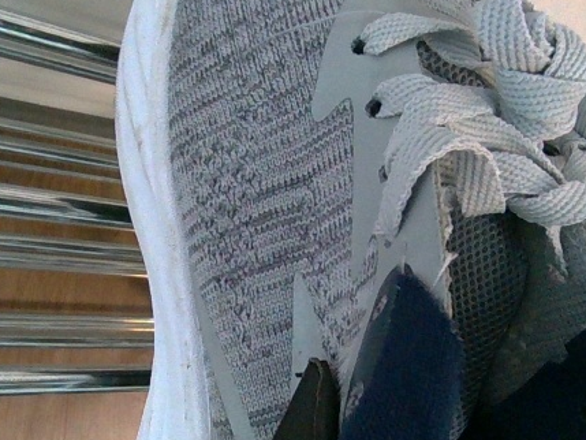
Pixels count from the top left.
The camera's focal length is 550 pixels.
[INFO] distant one of pixel (68, 431), pixel (372, 36): Pixel (68, 431)
[INFO] the shoe at pixel (257, 185) distance from viewpoint: 0.114 m
[INFO] pixel (288, 284) z distance from camera: 0.104 m
